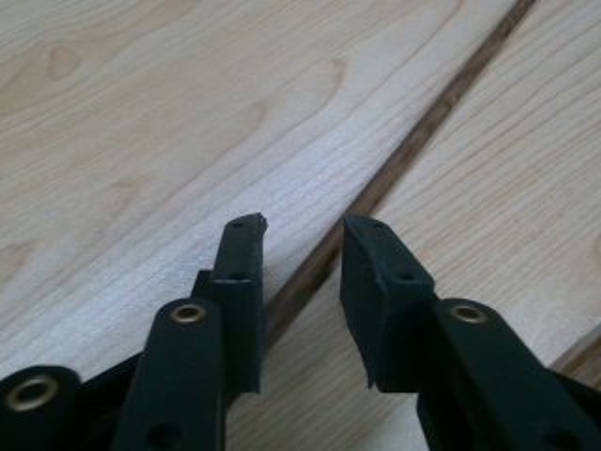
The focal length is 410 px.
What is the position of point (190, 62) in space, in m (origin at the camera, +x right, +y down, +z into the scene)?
(-0.039, -0.057, 0.140)

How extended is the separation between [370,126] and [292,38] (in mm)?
46

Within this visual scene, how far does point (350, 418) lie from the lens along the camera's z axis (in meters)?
0.100

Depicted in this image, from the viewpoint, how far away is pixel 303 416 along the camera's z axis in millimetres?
99

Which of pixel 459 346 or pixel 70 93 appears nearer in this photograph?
pixel 459 346

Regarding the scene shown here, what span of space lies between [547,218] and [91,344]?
13.3cm

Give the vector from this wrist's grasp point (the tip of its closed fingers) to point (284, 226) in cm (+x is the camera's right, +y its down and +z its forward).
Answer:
(-0.4, -0.7, 0.4)

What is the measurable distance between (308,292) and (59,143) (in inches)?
3.60

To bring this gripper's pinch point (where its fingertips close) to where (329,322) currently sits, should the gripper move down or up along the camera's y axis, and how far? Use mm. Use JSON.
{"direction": "down", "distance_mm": 18}

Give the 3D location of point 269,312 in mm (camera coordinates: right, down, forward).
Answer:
(-8, 23, 108)

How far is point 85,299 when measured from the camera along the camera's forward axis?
10.5 cm

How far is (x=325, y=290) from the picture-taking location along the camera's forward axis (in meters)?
0.112

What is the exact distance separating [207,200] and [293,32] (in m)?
0.073

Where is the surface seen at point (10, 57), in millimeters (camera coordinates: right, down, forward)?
(-103, -60, 136)

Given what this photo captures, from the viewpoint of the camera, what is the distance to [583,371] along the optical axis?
103mm

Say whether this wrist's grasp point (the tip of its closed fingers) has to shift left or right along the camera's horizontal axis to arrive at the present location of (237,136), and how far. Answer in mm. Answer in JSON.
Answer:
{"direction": "left", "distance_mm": 19}

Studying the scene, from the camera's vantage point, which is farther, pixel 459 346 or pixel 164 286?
pixel 164 286

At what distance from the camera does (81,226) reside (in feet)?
0.371

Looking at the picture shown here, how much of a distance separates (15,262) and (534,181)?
0.507 ft

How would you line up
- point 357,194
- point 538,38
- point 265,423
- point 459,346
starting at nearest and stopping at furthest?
point 459,346 < point 265,423 < point 357,194 < point 538,38

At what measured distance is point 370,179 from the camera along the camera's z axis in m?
0.127

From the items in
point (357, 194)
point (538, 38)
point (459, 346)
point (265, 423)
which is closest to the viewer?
point (459, 346)

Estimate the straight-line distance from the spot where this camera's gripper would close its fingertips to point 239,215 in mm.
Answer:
21

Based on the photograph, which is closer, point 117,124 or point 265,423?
point 265,423

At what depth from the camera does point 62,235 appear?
0.366ft

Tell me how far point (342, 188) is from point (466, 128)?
47 millimetres

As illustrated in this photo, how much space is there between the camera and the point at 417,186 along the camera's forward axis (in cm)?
12.7
